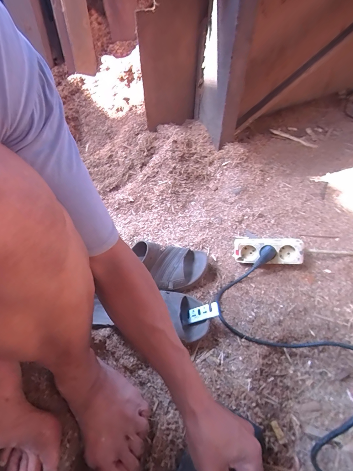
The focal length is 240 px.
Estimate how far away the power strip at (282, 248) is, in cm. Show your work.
Edge pixels: (233, 250), (304, 251)
Physical span ≈ 17.4 cm
Apparent span = sqrt((304 - 233)^2 + (251 - 250)^2) = 71 px
Depth = focal length * physical span / apparent span = 240 * 17.4 / 71 = 58.8 cm
